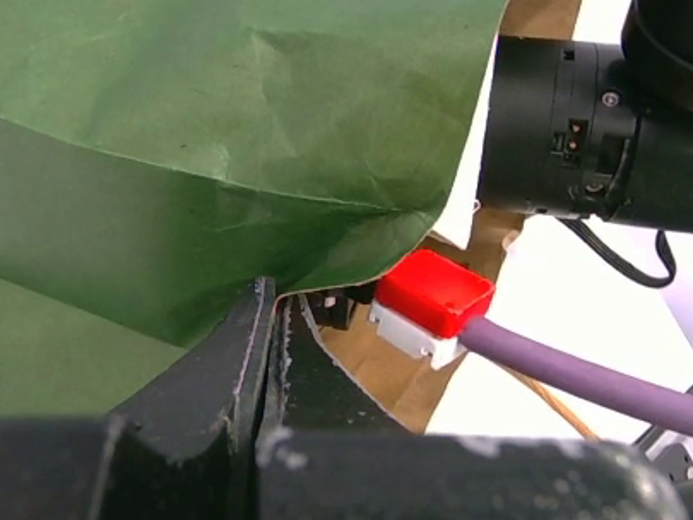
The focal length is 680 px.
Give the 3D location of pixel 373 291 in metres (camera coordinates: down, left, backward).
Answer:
(0.006, -0.005, -0.141)

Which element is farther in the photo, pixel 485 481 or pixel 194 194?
pixel 194 194

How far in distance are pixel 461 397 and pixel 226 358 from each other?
398 mm

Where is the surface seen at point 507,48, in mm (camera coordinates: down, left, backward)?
(-63, -48, -201)

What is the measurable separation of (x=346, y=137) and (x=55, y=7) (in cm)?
8.3

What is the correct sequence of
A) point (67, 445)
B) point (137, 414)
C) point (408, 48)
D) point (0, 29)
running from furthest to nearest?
point (0, 29)
point (408, 48)
point (137, 414)
point (67, 445)

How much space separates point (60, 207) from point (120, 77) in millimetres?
32

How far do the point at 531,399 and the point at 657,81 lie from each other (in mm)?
380

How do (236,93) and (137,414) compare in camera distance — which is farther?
(236,93)

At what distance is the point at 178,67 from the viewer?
14.0cm

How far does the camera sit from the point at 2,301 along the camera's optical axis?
0.556ft

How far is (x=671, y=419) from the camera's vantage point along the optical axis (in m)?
0.125

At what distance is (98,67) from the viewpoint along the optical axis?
0.476ft

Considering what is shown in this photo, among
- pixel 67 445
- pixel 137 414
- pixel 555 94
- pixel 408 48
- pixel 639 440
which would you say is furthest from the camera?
pixel 639 440

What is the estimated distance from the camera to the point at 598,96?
19.3 cm

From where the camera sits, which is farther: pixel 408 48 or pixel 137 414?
pixel 408 48

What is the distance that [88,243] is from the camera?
14.9cm

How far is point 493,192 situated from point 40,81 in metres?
0.133

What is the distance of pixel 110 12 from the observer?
0.152m

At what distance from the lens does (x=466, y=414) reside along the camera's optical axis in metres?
0.472

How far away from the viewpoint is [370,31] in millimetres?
132

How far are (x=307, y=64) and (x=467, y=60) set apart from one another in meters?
0.032

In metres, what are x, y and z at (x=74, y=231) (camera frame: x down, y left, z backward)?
(-0.006, 0.062, -0.149)
